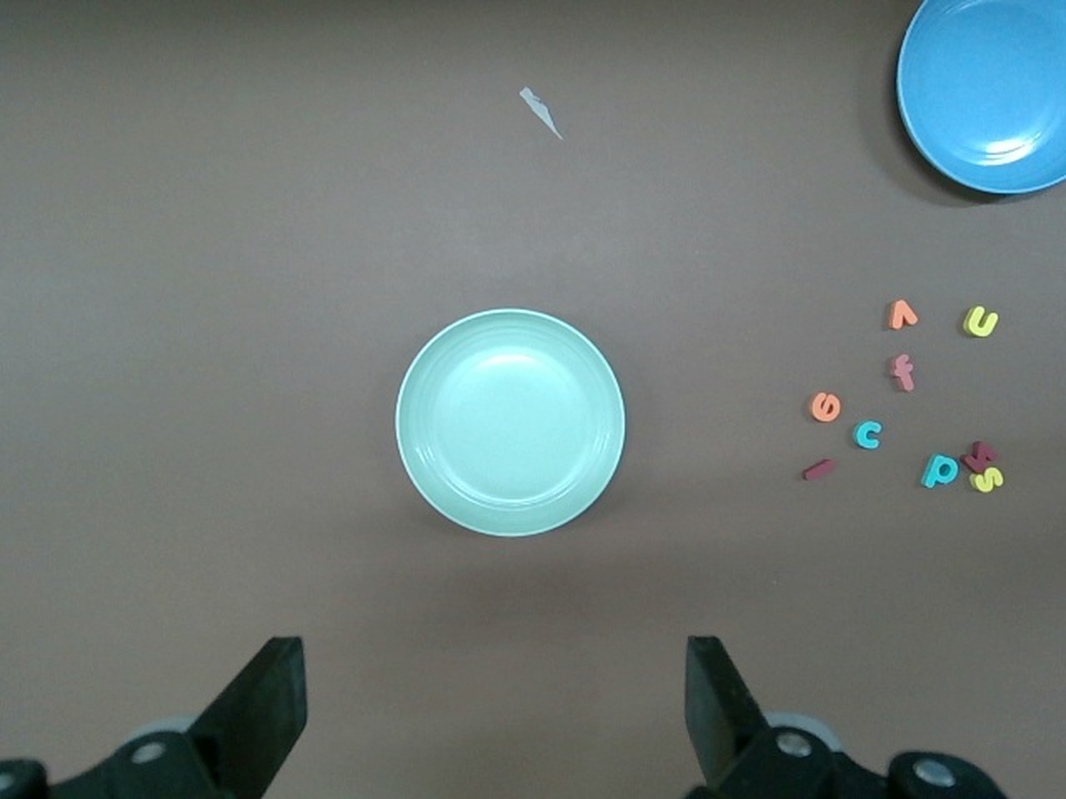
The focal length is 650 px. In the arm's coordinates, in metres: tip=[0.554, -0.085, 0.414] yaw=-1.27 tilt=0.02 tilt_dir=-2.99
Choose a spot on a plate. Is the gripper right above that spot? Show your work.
Plate: at (508, 406)
Where the gripper would land: (528, 426)
Error right in the picture ≈ -0.017 m
Error up in the picture ≈ 0.018 m
Picture right, in the arm's axes = (cos(yaw), sin(yaw)) = (cos(-1.27), sin(-1.27)) = (0.296, -0.955)
Picture up, in the arm's axes = (-sin(yaw), cos(yaw)) = (0.955, 0.296)
Move = error right · picture right + error up · picture up = -0.017 · (0.296, -0.955) + 0.018 · (0.955, 0.296) = (0.012, 0.022) m
Goal = tip + move = (0.554, -0.085) + (0.012, 0.022) = (0.566, -0.063) m
Distance to move = √(0.012² + 0.022²) = 0.025 m
Lined up (within 0.02 m)? 0.025 ≥ 0.02, so no
